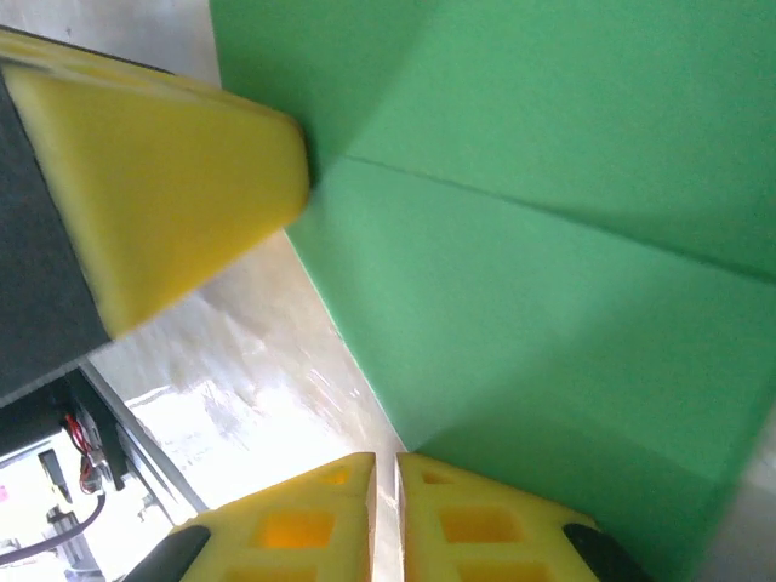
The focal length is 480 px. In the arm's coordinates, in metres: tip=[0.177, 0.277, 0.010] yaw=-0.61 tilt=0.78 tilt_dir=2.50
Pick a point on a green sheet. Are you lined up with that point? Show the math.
Green sheet: pixel (583, 364)
Spot straight below the gripper: (399, 470)
Error right in the picture ≈ 0.031 m
Error up in the picture ≈ 0.038 m
Picture right, in the arm's axes = (cos(yaw), sin(yaw)) = (cos(-0.61), sin(-0.61)) = (0.820, -0.573)
Picture up, in the arm's axes = (-sin(yaw), cos(yaw)) = (0.573, 0.820)
Move = error right × picture right + error up × picture up = 0.031 × (0.820, -0.573) + 0.038 × (0.573, 0.820) = (0.047, 0.013) m
New position = tip + move = (0.177, 0.277) + (0.047, 0.013) = (0.224, 0.290) m
Distance to move = √(0.047² + 0.013²) = 0.049 m
Lined up (within 0.02 m)? 0.049 ≥ 0.02, so no
